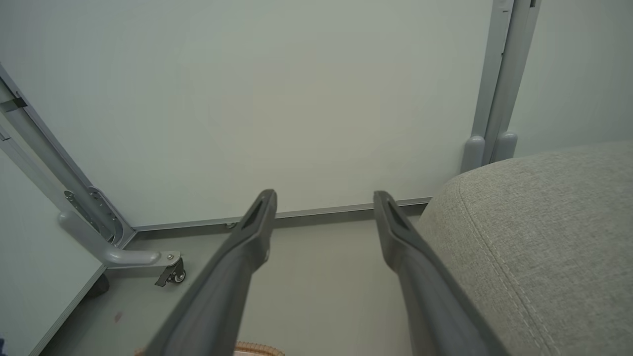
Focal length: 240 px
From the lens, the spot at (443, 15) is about 0.39 metres away.
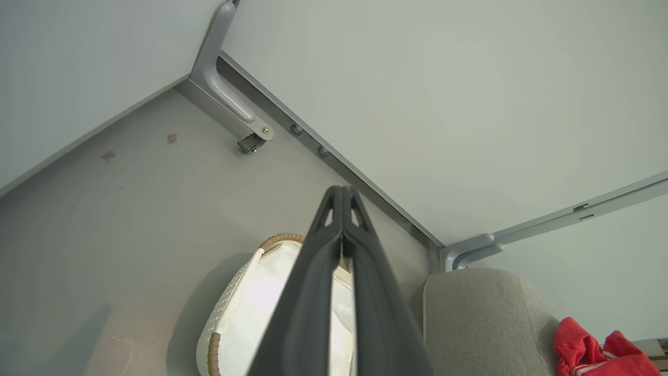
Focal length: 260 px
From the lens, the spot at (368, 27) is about 0.50 metres away.
